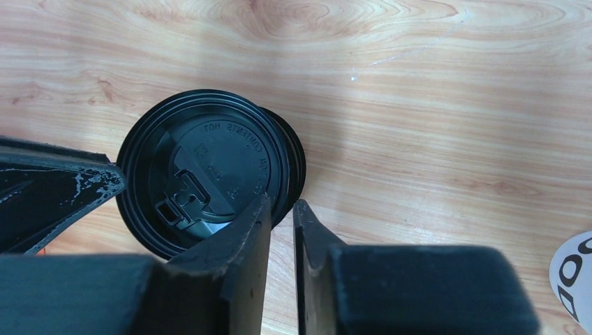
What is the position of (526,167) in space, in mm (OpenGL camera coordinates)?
(156, -1, -197)

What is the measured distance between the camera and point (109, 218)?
28.2 cm

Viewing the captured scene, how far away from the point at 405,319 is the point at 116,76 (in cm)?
31.4

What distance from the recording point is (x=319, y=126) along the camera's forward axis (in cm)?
23.0

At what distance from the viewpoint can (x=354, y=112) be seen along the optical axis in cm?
22.3

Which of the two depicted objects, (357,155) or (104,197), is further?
(357,155)

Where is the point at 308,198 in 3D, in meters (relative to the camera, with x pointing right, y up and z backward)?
(0.012, -0.026, -0.234)

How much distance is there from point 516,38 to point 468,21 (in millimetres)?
32

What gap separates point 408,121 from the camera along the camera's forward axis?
0.21 metres

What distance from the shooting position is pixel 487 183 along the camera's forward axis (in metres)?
0.20

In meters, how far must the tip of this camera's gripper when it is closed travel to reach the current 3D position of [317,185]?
0.09

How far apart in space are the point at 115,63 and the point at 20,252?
8.28 inches

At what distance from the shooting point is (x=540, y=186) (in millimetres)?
196

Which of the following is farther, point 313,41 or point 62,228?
point 313,41

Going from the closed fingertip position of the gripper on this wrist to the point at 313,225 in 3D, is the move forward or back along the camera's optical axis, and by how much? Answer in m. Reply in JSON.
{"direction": "back", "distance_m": 0.047}

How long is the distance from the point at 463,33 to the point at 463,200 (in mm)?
115

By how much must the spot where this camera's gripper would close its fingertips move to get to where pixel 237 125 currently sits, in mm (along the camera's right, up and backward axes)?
(-25, 40, -15)

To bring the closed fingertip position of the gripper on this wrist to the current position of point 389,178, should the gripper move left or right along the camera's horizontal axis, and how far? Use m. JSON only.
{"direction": "right", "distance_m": 0.077}

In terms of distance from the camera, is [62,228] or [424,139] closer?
[62,228]

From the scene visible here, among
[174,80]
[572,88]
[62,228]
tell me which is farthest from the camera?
[174,80]

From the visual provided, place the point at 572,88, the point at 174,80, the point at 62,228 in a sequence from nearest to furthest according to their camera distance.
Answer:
the point at 62,228 < the point at 572,88 < the point at 174,80

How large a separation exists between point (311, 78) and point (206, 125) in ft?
0.32

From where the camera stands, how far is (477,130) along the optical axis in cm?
20.4

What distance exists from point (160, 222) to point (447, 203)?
0.617 feet

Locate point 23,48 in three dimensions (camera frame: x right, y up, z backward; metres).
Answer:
(-0.271, 0.118, -0.298)

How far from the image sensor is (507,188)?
0.20 m

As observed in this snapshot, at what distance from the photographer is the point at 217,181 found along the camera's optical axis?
166 millimetres
